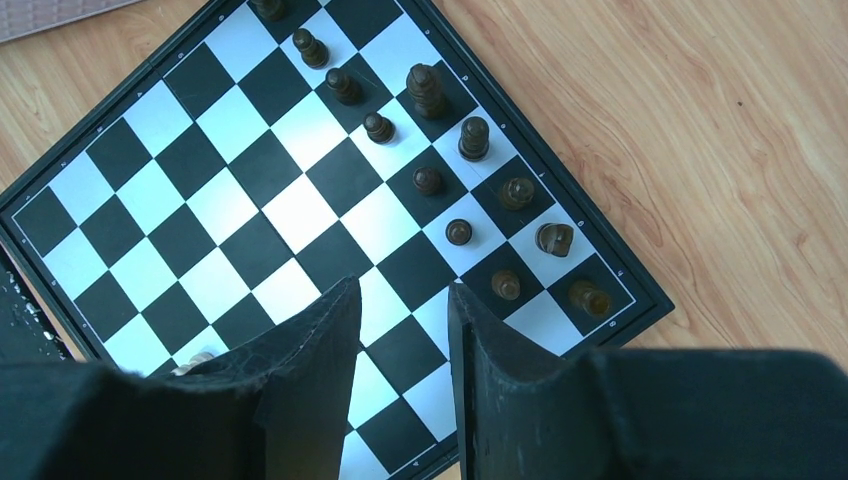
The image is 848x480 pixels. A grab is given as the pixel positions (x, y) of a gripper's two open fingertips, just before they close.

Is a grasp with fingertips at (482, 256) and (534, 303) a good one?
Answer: Yes

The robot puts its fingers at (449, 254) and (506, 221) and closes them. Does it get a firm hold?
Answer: No

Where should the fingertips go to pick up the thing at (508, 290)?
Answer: [[475, 297], [532, 264]]

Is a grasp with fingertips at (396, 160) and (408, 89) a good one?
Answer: No

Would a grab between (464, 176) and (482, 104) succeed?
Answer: Yes

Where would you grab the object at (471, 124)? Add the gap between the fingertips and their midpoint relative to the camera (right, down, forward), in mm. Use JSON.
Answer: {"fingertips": [[469, 110], [472, 171]], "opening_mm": 32, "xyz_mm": [28, -52, 231]}

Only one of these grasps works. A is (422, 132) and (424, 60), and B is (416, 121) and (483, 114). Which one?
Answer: A

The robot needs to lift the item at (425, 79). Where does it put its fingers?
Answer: [[422, 40], [429, 152]]

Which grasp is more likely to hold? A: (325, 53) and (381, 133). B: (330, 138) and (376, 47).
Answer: B

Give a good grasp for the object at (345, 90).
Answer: [[325, 112], [369, 69]]

